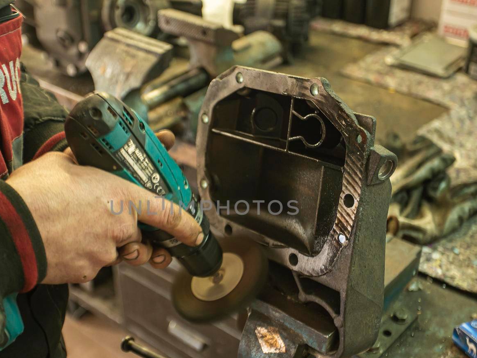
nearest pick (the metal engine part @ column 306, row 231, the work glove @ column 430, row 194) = metal engine part
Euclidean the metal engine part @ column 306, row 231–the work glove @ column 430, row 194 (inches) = 13.0
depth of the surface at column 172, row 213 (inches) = 29.5
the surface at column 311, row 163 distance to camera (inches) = 29.8
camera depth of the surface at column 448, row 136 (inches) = 46.8
